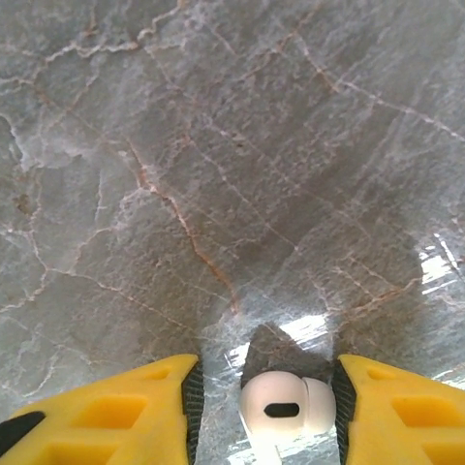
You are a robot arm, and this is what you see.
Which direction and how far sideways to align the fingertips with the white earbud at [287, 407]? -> 0.4 cm right.
